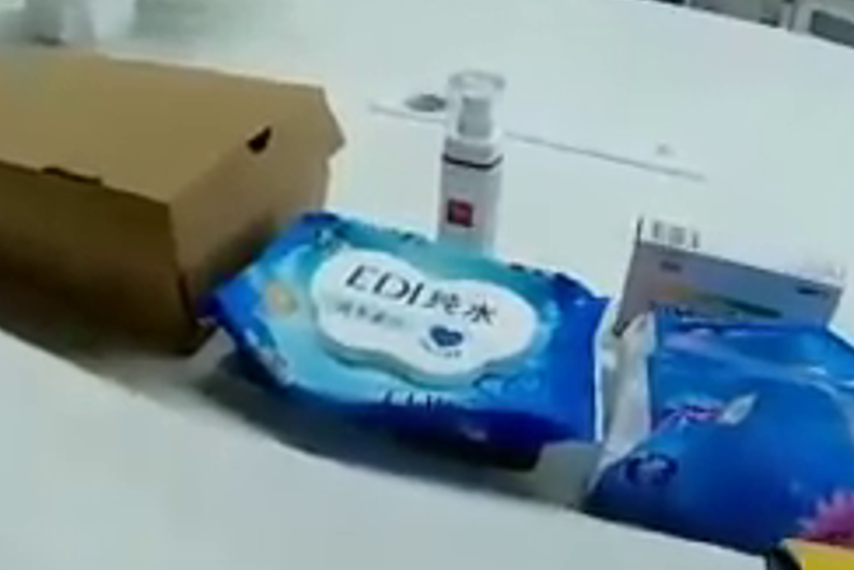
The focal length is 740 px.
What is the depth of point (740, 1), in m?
2.61
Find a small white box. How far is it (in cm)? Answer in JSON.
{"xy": [729, 274], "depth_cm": 33.3}
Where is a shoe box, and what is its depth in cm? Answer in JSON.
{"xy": [89, 176], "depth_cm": 34.3}
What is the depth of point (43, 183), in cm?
35.5
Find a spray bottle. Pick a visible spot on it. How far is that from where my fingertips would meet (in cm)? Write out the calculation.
Where the fingertips would meet: pixel (399, 539), depth: about 12.8 cm
Spray bottle: pixel (470, 166), depth: about 37.4 cm
Forward = object depth - fingertip depth = 37.4 - 12.8 = 24.6 cm
Right of the fingertips: about 5.7 cm
Down from the fingertips: about -9.3 cm
Distance = sqrt(forward^2 + right^2 + down^2) = sqrt(24.6^2 + 5.7^2 + (-9.3)^2) = 26.9 cm
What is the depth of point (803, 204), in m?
0.50
